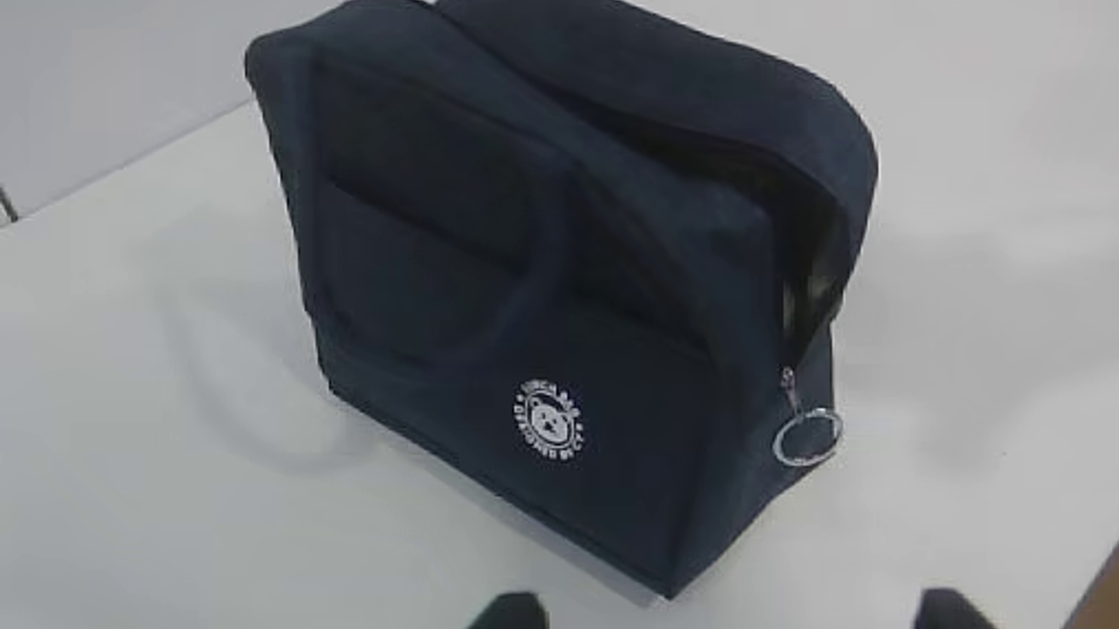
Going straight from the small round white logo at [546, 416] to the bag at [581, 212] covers 4.0 in.
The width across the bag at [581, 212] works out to 10.1 in.
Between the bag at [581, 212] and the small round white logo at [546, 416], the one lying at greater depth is the small round white logo.
